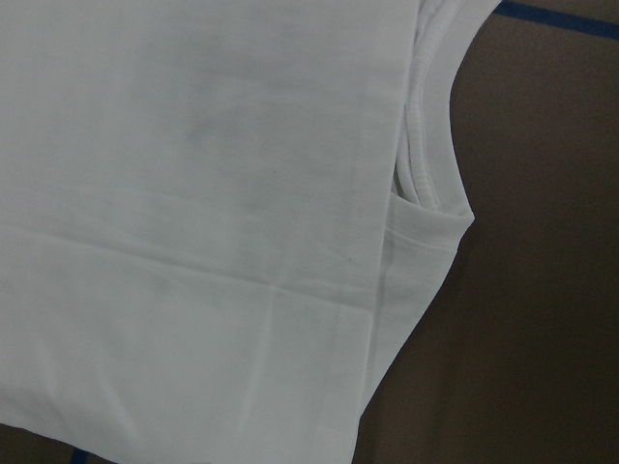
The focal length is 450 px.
the shirt @ x=194, y=193 depth (from camera): 0.284 m
pixel x=451, y=195 depth from viewpoint: 0.273 m
direct distance pixel x=148, y=234–the shirt @ x=194, y=193: 0.039 m
distance camera to pixel x=112, y=254: 0.284 m
